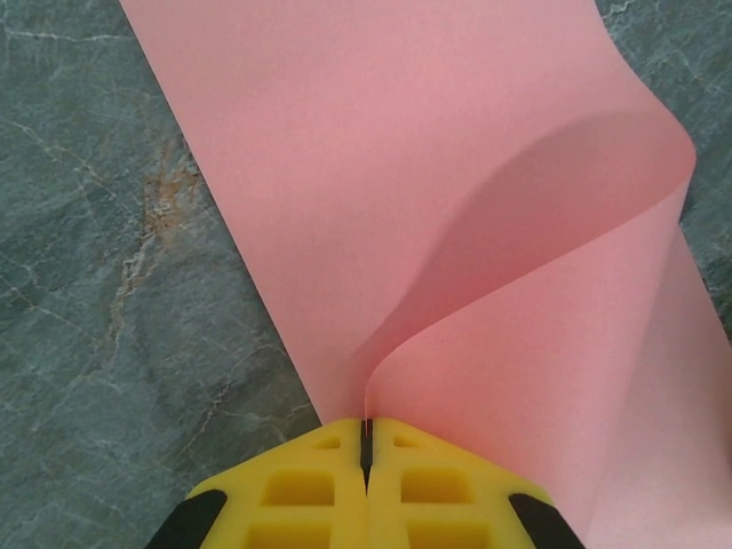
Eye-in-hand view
How much distance separates the camera from the point at (455, 336) (cm)? Tell me briefly. Answer: 9.7 centimeters from the camera.
Let me check the distance from the point at (679, 47) to the point at (277, 299). Measure in cm. Tell me briefly. Answer: The distance is about 10.9 centimeters.
In the actual world, the point at (129, 237) is how far from the point at (41, 200) (cm)? Tell me briefly. Answer: Around 1.8 centimeters.
